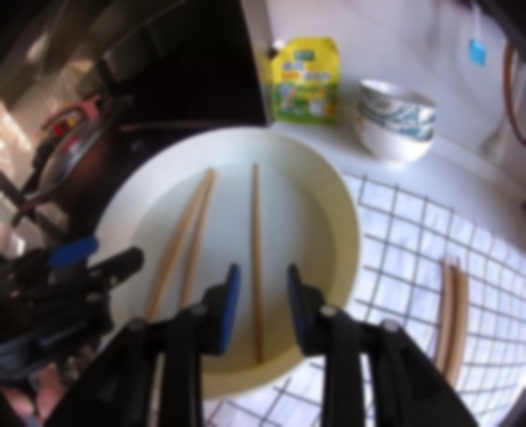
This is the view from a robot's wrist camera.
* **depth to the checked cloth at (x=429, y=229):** 20 centimetres
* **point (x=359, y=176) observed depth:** 26 centimetres
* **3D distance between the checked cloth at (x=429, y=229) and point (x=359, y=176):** 12 centimetres
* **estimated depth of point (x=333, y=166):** 18 centimetres
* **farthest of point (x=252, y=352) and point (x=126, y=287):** point (x=126, y=287)
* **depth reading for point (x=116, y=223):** 22 centimetres
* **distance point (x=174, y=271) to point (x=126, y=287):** 8 centimetres
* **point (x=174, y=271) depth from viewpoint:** 21 centimetres
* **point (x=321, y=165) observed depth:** 20 centimetres
